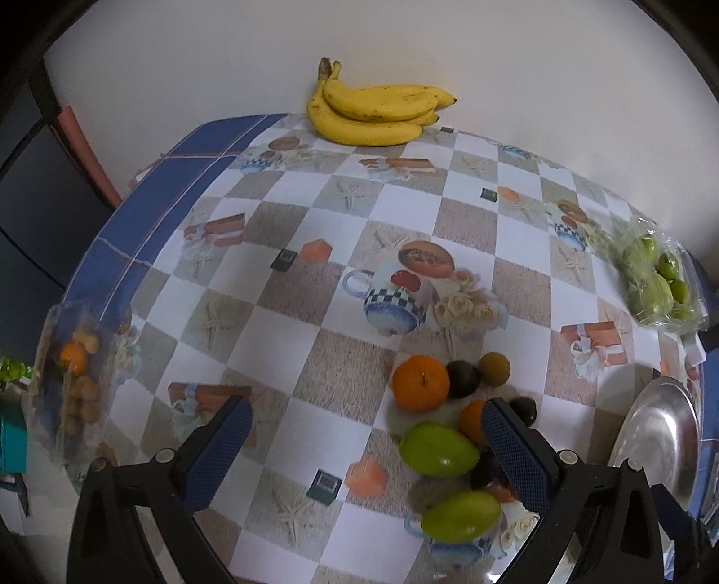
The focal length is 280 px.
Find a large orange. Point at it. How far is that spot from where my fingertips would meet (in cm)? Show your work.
Where the fingertips would meet: at (363, 388), depth: about 13.1 cm
Large orange: at (420, 382), depth: about 17.1 cm
Forward = object depth - fingertip depth = 17.1 - 13.1 = 4.0 cm
Right of the fingertips: about 3.6 cm
Down from the fingertips: about 0.7 cm
Straight-line distance = sqrt(forward^2 + right^2 + down^2) = sqrt(4.0^2 + 3.6^2 + 0.7^2) = 5.4 cm
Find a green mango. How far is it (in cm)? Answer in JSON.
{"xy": [430, 447], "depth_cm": 15.4}
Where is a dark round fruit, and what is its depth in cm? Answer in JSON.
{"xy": [465, 378], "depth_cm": 18.2}
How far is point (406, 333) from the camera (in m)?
0.219
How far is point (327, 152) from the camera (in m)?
0.329
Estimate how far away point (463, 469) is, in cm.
15.2
